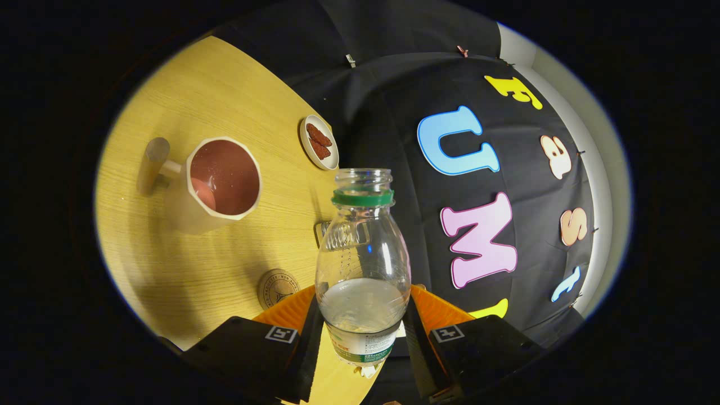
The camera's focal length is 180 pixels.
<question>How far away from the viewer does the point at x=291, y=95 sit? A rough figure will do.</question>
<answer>54 cm</answer>
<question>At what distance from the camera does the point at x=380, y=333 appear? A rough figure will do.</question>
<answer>9 cm</answer>
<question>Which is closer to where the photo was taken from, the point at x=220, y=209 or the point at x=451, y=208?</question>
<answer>the point at x=220, y=209</answer>
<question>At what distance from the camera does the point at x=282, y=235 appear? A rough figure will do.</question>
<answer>34 cm</answer>
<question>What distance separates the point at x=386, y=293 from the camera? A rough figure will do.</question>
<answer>9 cm</answer>
